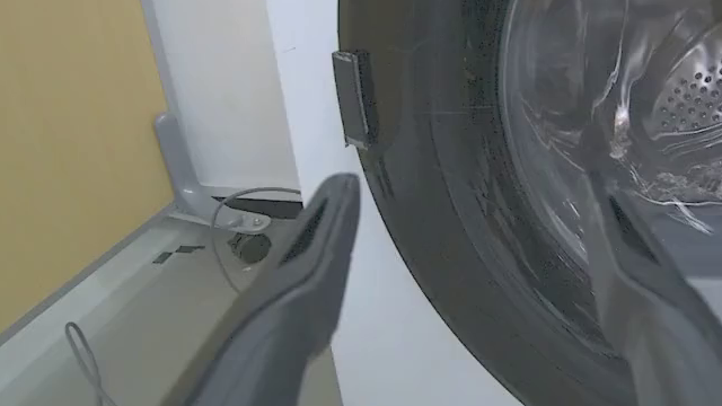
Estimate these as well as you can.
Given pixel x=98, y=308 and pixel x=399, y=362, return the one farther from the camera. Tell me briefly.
Pixel x=98, y=308 is the farther one.
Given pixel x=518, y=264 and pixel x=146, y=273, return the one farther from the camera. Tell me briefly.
Pixel x=146, y=273 is the farther one.
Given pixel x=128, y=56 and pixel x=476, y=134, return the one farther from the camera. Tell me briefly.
Pixel x=128, y=56 is the farther one.
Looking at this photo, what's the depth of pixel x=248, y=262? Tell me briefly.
That's 42.9 inches.
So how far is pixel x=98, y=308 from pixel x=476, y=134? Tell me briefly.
34.2 inches
